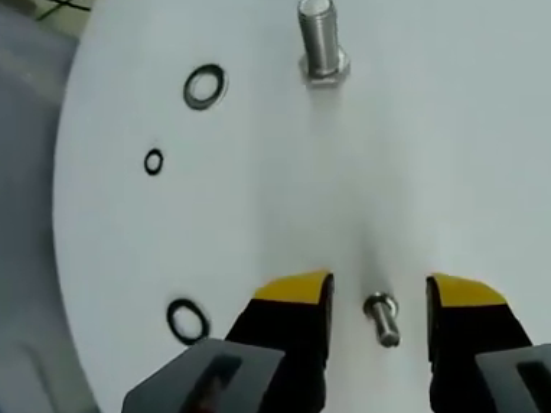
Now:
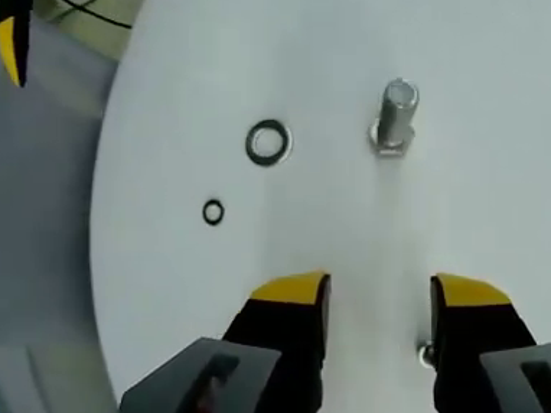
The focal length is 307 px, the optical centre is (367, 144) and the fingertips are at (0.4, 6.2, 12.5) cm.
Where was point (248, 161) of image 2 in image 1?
[185, 105]
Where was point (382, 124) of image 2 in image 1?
[310, 50]
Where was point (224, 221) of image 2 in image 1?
[163, 170]
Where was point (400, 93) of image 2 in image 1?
[314, 2]
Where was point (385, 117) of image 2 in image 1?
[308, 38]
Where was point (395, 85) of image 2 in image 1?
out of view
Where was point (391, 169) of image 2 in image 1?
[328, 102]
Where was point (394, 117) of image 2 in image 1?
[314, 34]
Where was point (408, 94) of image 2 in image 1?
[323, 2]
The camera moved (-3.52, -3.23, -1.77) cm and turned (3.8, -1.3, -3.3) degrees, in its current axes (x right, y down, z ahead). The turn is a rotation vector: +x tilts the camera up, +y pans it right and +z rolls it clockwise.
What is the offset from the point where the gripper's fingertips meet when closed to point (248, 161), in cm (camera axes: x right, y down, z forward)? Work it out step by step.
In image 1: (185, 105)
Lens distortion: too large to triangulate
Depth by eye: about 21.0 cm
Right of the camera: about -8.5 cm
Down from the camera: about 1.2 cm
From the fingertips = (right, down, depth) - fingertips = (-8.5, 1.2, 21.0) - (0.4, 6.2, 12.5) = (-8.9, -5.0, 8.5) cm
Between the fingers? no
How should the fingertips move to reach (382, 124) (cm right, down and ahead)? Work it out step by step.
In image 1: (310, 50)
Lens distortion: small
With the camera's turn undone = (310, 50) rotated by (-3.8, 1.3, 3.3) degrees = (323, 69)
Parallax in x = 323 - 382 = -59 px
Pixels from centre = 323 - 367 = -44 px
Depth = (focal length * move right - pixels from centre * move ahead) / parallax = (307 * (-3.52) - (-44) * (-1.77)) / (-59) = (-1080.64 - 77.88) / (-59) = -1158.52 / (-59) = 19.6 cm
Right of the camera = (x - centre x) * depth / focal length = (382 - 367) * 19.6 / 307 = 1.0 cm
Down from the camera = (y - centre y) * depth / focal length = (124 - 144) * 19.6 / 307 = -1.3 cm
From the fingertips = (right, down, depth) - fingertips = (1.0, -1.3, 19.6) - (0.4, 6.2, 12.5) = (0.6, -7.5, 7.1) cm
Between the fingers? no
